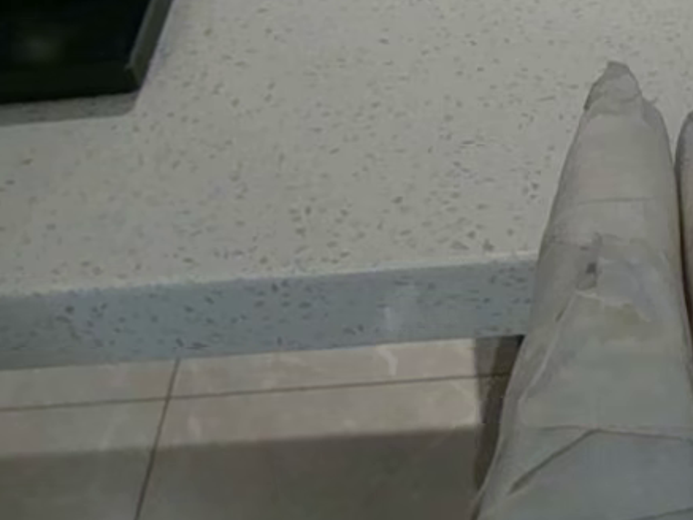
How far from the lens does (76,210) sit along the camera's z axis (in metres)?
0.38

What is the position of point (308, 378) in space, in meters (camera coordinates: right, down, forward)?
(-0.045, 0.160, 1.442)

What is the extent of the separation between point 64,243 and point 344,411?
1.05 m

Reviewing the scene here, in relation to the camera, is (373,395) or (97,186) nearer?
(97,186)

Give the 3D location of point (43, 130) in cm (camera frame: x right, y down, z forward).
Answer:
(-11.0, -4.9, 41.5)

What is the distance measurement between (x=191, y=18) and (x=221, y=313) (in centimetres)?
16.2

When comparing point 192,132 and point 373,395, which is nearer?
point 192,132

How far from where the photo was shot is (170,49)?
438 mm

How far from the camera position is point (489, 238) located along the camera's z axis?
0.32 metres

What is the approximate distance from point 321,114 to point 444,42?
0.06 metres

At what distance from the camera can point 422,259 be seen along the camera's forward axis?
323 millimetres

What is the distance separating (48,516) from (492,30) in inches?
44.62

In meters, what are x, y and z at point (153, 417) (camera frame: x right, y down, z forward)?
(-0.245, 0.207, 1.451)

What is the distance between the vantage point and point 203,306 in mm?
343

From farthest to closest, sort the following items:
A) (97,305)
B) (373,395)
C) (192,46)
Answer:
(373,395) → (192,46) → (97,305)

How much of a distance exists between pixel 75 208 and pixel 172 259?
0.05m

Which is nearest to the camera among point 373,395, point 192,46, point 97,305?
point 97,305

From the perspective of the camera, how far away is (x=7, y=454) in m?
1.46

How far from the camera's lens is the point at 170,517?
134.2 cm

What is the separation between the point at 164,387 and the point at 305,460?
245mm

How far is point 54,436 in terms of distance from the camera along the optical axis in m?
1.46

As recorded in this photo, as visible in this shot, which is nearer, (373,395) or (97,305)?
(97,305)

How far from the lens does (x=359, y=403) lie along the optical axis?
4.582 ft
